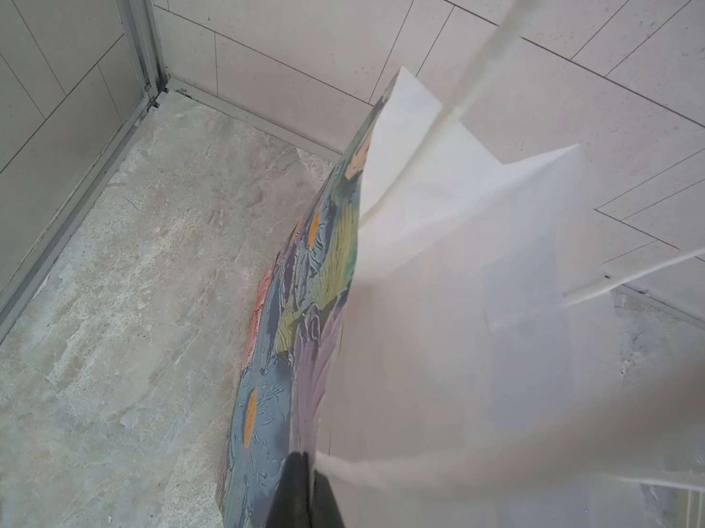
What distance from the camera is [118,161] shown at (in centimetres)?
36.4

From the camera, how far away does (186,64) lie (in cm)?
43.4

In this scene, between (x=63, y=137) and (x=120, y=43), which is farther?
(x=120, y=43)

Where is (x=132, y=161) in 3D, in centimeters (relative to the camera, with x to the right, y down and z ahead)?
(-27.9, -12.1, 36.8)

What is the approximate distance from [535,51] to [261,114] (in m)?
0.333

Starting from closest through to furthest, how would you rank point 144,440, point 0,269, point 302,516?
point 302,516, point 144,440, point 0,269

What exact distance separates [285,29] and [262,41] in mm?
37

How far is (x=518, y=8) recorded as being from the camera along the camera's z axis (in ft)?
1.094

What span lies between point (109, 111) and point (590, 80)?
0.552m

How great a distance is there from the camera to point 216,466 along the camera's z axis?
0.285 metres

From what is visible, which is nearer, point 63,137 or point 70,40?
point 70,40

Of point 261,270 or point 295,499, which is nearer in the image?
point 295,499

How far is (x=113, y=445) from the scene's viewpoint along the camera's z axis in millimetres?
260

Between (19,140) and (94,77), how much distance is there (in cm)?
12.0

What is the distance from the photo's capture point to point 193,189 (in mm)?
382

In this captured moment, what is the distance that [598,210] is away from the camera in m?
0.496

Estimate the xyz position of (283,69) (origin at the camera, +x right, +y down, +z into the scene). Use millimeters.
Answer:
(-94, -232, 415)

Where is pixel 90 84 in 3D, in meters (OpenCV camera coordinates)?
(-0.319, -0.205, 0.350)

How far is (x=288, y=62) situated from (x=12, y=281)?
1.348ft

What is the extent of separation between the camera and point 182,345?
31.3 cm

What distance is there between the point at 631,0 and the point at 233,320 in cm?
44.0

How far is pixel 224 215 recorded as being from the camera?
1.259 ft

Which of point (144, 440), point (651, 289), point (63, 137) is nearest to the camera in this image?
point (144, 440)
